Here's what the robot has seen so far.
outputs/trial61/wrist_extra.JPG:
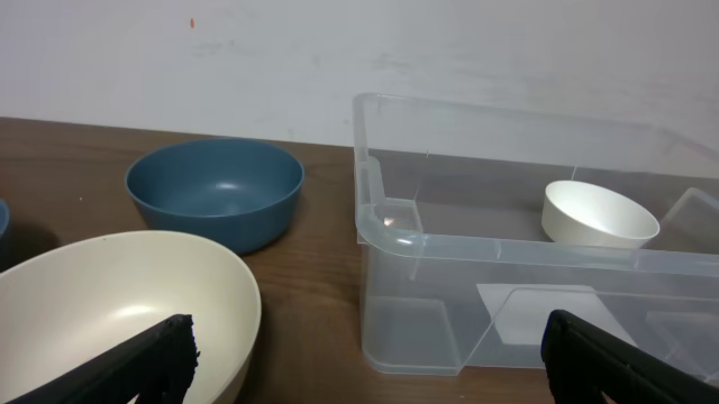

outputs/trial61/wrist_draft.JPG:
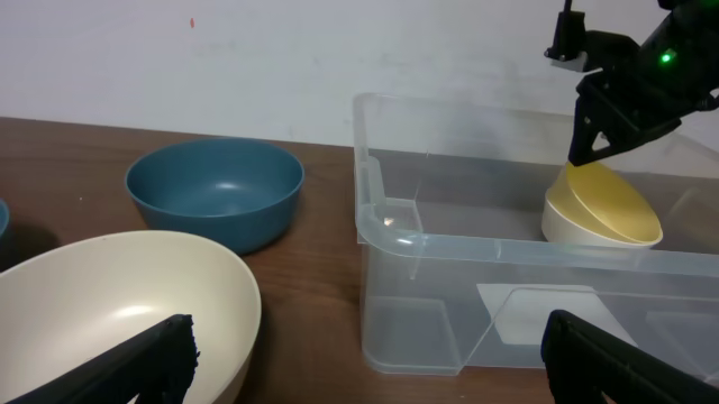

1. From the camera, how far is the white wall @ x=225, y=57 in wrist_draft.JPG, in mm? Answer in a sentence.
From where the picture was taken, the white wall @ x=225, y=57 in wrist_draft.JPG is about 518 mm away.
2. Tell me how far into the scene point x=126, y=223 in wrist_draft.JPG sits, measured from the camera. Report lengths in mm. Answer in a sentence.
Point x=126, y=223 in wrist_draft.JPG sits 371 mm from the camera.
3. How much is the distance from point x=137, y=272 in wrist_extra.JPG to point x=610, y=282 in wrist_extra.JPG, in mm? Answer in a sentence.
Measured point to point, point x=137, y=272 in wrist_extra.JPG and point x=610, y=282 in wrist_extra.JPG are 322 mm apart.
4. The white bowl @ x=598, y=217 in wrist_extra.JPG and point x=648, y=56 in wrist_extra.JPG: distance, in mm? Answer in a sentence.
Taking depth into account, the white bowl @ x=598, y=217 in wrist_extra.JPG and point x=648, y=56 in wrist_extra.JPG are 295 mm apart.
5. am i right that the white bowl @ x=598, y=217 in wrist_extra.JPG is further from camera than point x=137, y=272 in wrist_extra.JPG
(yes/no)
yes
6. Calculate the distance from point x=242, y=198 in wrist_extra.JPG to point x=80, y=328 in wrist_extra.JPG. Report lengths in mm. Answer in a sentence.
The 3D distance between point x=242, y=198 in wrist_extra.JPG and point x=80, y=328 in wrist_extra.JPG comes to 205 mm.
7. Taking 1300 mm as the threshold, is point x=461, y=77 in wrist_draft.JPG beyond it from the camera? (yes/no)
no
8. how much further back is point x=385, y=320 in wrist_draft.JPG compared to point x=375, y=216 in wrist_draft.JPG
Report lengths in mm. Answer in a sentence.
Point x=385, y=320 in wrist_draft.JPG is farther from the camera than point x=375, y=216 in wrist_draft.JPG by 31 mm.
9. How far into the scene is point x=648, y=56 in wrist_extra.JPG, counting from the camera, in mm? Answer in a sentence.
The z-distance from the camera to point x=648, y=56 in wrist_extra.JPG is 528 mm.
